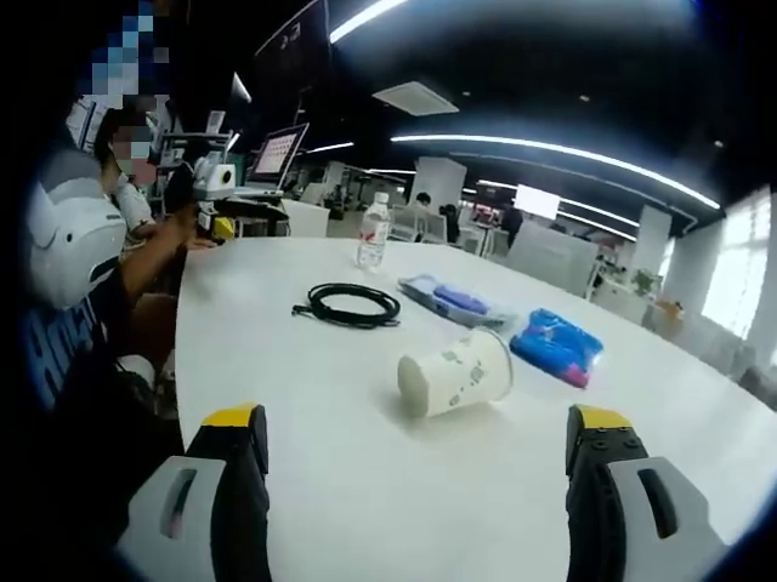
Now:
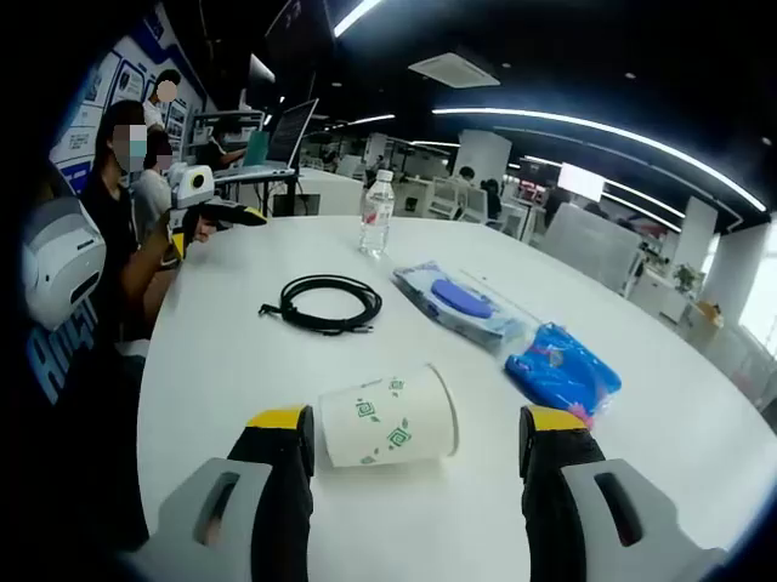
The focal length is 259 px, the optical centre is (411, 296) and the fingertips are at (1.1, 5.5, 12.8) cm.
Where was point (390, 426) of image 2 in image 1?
[470, 366]
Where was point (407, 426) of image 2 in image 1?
[481, 365]
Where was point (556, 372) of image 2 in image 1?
[551, 344]
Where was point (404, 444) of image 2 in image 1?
[481, 380]
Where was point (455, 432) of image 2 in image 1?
[511, 375]
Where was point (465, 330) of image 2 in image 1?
[473, 321]
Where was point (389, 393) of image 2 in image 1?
[463, 345]
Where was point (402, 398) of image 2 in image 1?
[473, 346]
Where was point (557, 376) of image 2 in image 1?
[553, 346]
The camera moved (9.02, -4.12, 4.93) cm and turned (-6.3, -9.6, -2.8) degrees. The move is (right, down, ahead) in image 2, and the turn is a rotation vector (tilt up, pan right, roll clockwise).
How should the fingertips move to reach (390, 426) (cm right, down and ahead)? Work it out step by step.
Same point in image 1: (470, 366)
Lens distortion: small
Without the rotation = (470, 366) rotated by (6.3, 9.6, 2.8) degrees = (513, 343)
Shift in x = 513 − 390 = 123 px
Pixels from centre = 513 − 411 = 102 px
Depth = (focal length × move right − pixels from centre × move ahead) / shift = (259 × 9.02 − 102 × 4.93) / 123 = (2336.18 − 502.86) / 123 = 1833.32 / 123 = 14.9 cm
Right of the camera ≈ -1.3 cm
Down from the camera ≈ 8.2 cm
Offset = (right, down, depth) − fingertips = (-1.3, 8.2, 14.9) − (1.1, 5.5, 12.8) = (-2.4, 2.7, 2.1) cm
If I closed now, would that point be between the fingertips? no
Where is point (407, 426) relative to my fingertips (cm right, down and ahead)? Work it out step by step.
Same point in image 1: (481, 365)
Lens distortion: small
Without the rotation = (481, 365) rotated by (6.3, 9.6, 2.8) degrees = (525, 343)
Shift in x = 525 − 407 = 118 px
Pixels from centre = 525 − 411 = 114 px
Depth = (focal length × move right − pixels from centre × move ahead) / shift = (259 × 9.02 − 114 × 4.93) / 118 = (2336.18 − 562.02) / 118 = 1774.16 / 118 = 15.0 cm
Right of the camera ≈ -0.3 cm
Down from the camera ≈ 8.3 cm
Offset = (right, down, depth) − fingertips = (-0.3, 8.3, 15.0) − (1.1, 5.5, 12.8) = (-1.4, 2.8, 2.2) cm
If I closed now, would that point be between the fingertips? no
